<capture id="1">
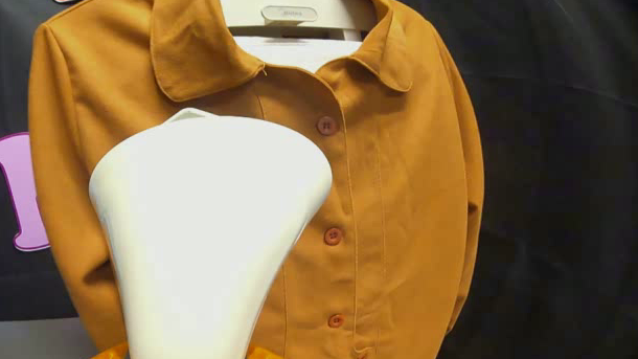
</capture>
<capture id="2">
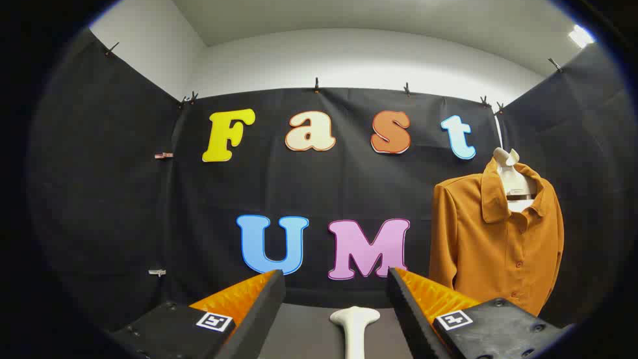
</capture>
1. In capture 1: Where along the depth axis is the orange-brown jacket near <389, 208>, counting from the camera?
30.8 centimeters
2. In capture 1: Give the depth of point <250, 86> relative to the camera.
23.9 centimeters
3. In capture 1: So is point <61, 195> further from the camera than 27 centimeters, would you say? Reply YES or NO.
NO
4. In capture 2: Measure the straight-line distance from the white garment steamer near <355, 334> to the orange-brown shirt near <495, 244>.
36.5 centimeters
